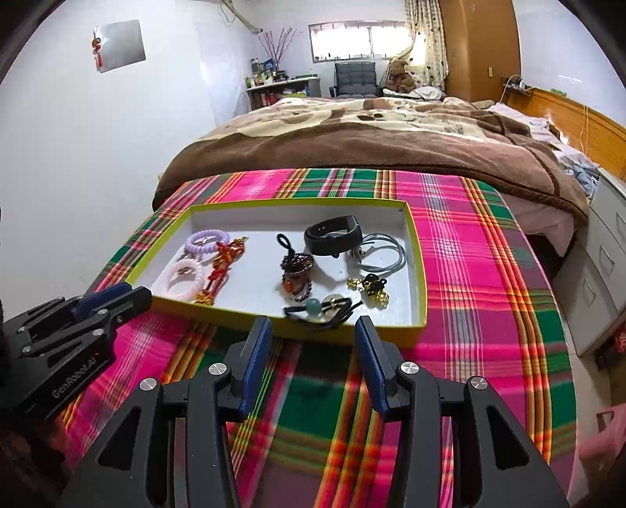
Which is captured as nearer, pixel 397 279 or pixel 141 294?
pixel 141 294

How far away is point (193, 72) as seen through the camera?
1.354m

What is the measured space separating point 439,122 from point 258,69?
2.407m

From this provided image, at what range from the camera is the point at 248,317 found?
0.162 meters

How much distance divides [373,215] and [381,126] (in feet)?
2.387

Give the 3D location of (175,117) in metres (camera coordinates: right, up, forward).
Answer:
(-1.029, 1.096, 1.360)

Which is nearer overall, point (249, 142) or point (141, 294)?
point (141, 294)

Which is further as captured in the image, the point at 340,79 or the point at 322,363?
the point at 340,79

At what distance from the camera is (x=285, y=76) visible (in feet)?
6.912

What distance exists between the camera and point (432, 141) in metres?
0.644

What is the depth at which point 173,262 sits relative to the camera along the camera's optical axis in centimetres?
26.4

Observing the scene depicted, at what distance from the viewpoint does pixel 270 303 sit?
0.202 meters

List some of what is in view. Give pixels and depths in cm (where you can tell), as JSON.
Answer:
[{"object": "black tie", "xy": [323, 309]}, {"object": "bead bracelet", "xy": [297, 276]}, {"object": "black band", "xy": [333, 235]}, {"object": "plaid cloth", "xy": [470, 242], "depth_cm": 22.3}, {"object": "tray", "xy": [418, 274], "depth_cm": 17.4}, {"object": "grey cord", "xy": [382, 254]}]

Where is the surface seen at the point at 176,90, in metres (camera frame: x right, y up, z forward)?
(-1.030, 1.314, 1.274)

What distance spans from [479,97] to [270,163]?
198.8 centimetres

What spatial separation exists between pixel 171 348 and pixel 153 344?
0.024 m

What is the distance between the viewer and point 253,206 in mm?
280

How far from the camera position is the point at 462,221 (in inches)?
9.85
